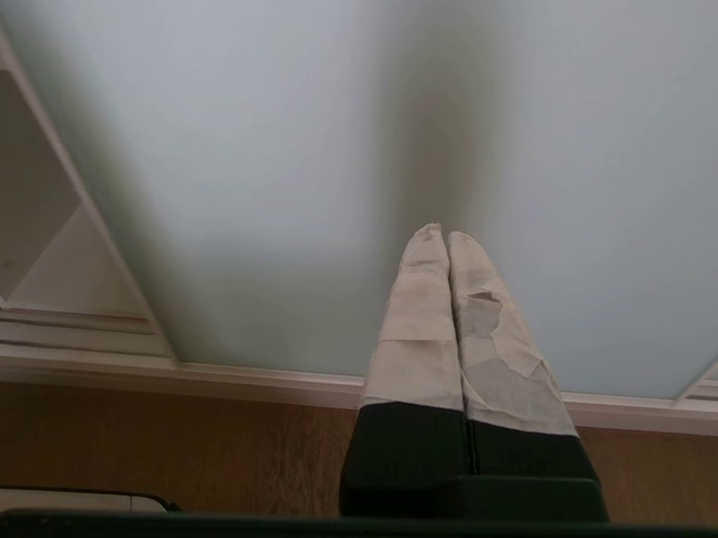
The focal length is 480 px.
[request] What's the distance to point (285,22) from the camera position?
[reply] about 389 mm
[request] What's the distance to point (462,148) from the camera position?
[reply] about 454 mm
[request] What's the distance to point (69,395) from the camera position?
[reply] about 902 mm
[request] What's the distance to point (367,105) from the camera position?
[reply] about 434 mm
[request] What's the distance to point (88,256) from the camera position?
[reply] about 1007 mm
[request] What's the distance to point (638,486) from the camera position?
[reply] about 768 mm
